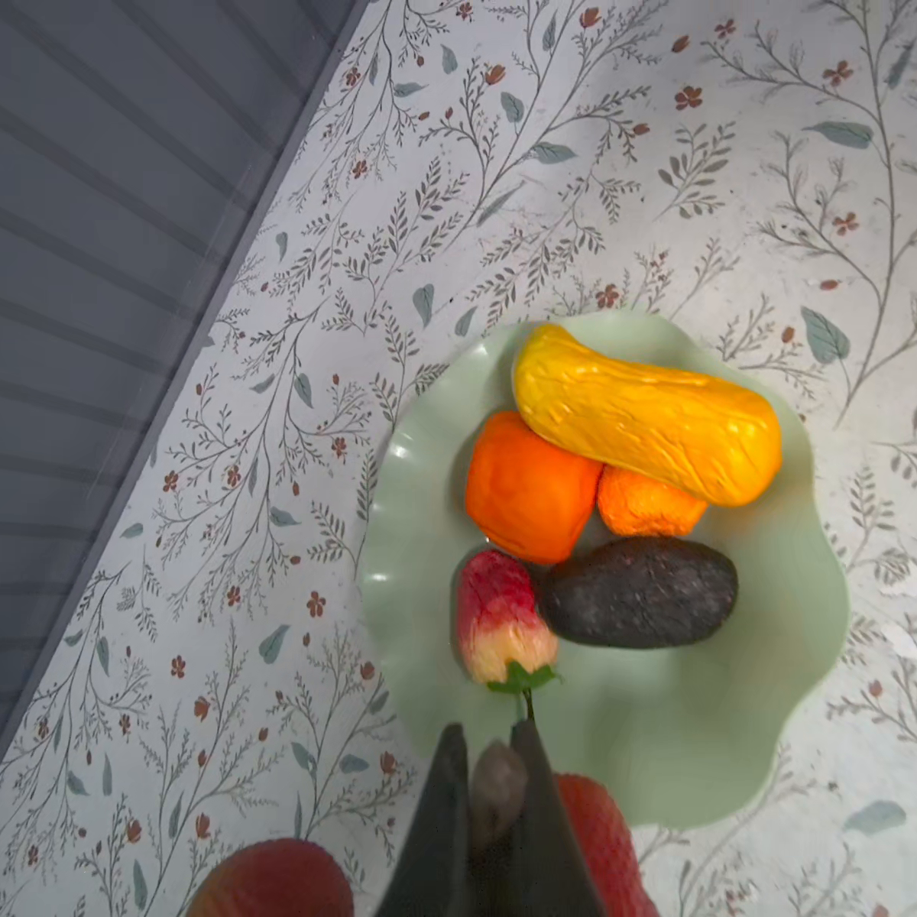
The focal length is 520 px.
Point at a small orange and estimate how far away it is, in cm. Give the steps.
Location: (646, 507)
Opposite edges: (598, 493), (693, 527)
Size in the image = √((693 − 598)² + (527 − 493)²) = 101 px
True size ≈ 4.7 cm
Distance = focal length × true size ÷ size in the image = 520 × 4.7 ÷ 101 = 24.2 cm
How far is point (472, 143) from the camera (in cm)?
38.6
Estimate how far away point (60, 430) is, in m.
0.451
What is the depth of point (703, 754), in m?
0.215
